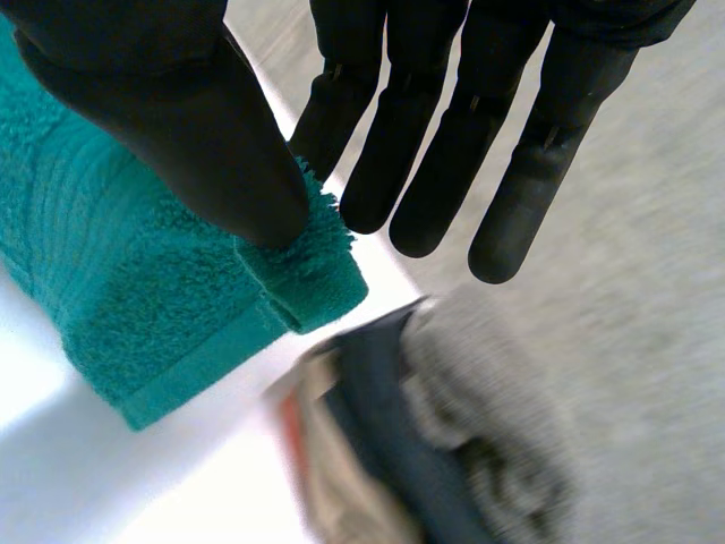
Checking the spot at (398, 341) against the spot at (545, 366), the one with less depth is the spot at (398, 341).
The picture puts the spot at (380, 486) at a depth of 32.1 cm.
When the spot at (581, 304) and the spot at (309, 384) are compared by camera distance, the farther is the spot at (581, 304).
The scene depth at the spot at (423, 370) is 30.4 cm.
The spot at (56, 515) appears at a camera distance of 25.4 cm.
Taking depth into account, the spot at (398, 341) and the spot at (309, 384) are 7.5 cm apart.
